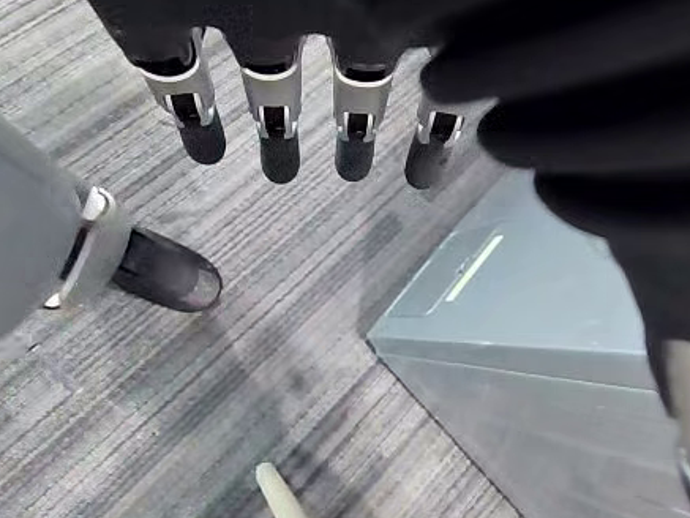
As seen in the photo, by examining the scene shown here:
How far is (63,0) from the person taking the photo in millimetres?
562

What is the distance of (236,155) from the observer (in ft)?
1.884

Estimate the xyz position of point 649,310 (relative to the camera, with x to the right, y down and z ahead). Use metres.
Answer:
(0.052, 0.009, 0.081)

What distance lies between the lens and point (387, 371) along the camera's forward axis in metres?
0.593

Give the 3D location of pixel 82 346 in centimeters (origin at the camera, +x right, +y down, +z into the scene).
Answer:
(-26.7, 8.9, 50.7)

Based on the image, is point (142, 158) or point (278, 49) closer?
point (278, 49)

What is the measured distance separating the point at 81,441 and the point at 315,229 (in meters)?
0.326

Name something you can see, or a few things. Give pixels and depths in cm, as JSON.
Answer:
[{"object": "machine", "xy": [558, 327], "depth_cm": 30.2}]

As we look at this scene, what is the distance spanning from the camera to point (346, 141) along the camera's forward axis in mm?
164

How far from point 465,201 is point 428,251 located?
9.1 cm

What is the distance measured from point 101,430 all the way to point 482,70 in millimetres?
554

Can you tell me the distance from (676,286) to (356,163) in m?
0.124

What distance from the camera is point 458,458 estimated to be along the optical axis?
1.991ft

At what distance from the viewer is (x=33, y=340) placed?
19.56 inches

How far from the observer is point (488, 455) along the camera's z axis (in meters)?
0.588

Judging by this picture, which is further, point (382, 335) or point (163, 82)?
point (382, 335)

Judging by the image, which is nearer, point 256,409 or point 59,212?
point 59,212

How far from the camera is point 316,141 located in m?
0.601
